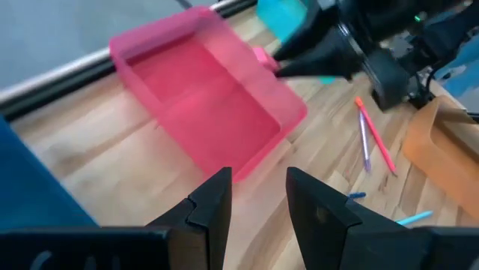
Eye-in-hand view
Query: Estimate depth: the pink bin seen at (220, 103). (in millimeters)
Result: roughly 412 millimeters
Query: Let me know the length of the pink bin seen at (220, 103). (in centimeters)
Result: roughly 27.0 centimeters
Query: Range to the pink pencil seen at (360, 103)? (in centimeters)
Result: roughly 53.9 centimeters
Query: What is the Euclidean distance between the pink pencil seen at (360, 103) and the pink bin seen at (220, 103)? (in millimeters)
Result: roughly 328 millimeters
